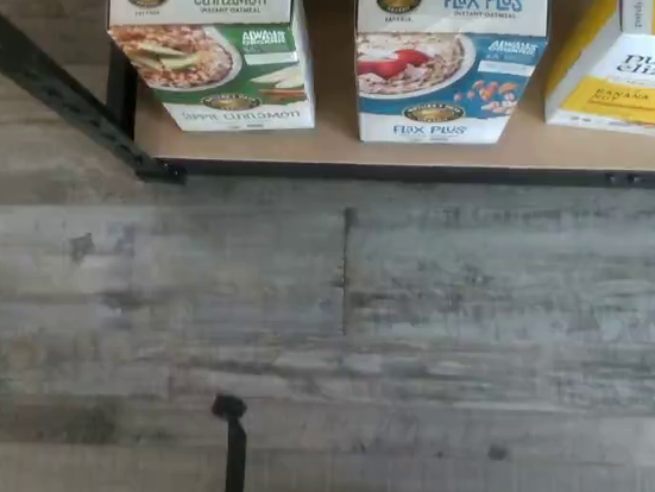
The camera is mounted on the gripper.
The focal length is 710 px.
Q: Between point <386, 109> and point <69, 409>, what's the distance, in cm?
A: 44.8 centimetres
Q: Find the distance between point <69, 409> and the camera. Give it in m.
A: 0.740 metres
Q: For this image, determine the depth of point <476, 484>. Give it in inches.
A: 27.5 inches
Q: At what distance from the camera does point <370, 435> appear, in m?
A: 0.713 metres
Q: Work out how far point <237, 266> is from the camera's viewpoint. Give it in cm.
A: 74.6 centimetres
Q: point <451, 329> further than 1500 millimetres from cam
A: Nope
